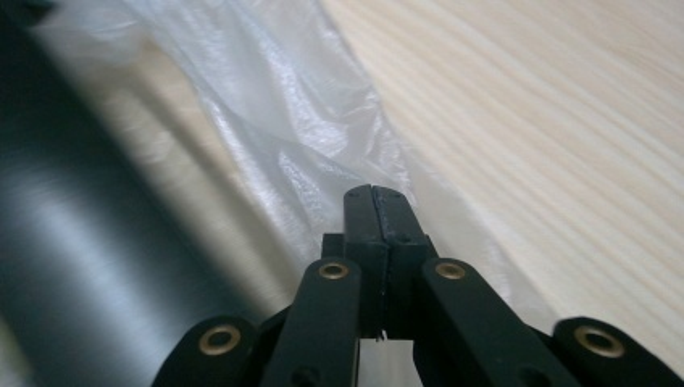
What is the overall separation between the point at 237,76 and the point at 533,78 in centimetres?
15.4

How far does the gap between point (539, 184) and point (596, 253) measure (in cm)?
3.8

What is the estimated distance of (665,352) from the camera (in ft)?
0.47

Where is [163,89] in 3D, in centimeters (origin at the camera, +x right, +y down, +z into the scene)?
(-8.9, -5.2, 17.5)

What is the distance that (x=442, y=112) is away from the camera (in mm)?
175

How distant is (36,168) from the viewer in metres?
0.15

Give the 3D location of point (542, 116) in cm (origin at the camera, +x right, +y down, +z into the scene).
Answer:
(10.2, -3.9, 17.6)

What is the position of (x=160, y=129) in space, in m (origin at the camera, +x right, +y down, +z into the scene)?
(-0.086, -0.030, 0.167)

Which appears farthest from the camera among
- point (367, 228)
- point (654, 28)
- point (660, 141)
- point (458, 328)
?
point (654, 28)

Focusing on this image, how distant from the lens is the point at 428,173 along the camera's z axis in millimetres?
164

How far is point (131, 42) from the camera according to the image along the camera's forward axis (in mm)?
183

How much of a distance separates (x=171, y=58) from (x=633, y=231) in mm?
238

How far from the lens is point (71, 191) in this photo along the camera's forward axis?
0.15 m

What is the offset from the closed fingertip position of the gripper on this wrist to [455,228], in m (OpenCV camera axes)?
(0.042, 0.009, 0.043)

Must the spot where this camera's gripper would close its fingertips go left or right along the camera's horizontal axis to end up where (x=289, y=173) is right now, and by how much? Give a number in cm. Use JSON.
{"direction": "left", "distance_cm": 3.3}

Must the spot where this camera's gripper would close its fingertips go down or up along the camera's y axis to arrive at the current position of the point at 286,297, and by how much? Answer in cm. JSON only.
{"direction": "down", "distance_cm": 3.2}

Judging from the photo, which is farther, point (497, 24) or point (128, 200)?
point (497, 24)

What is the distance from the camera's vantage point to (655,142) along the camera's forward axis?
17.4cm

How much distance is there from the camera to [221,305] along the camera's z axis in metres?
0.14

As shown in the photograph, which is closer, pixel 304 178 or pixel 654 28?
pixel 304 178

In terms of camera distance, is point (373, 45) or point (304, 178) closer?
point (304, 178)

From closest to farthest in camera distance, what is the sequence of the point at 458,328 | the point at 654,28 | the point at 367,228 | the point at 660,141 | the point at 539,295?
the point at 458,328, the point at 367,228, the point at 539,295, the point at 660,141, the point at 654,28

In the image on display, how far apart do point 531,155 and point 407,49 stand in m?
0.08

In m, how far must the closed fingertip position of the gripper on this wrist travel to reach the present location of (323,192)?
0.05

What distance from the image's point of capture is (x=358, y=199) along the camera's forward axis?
119 millimetres

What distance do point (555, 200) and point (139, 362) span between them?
187 millimetres

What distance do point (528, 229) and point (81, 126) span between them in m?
0.21
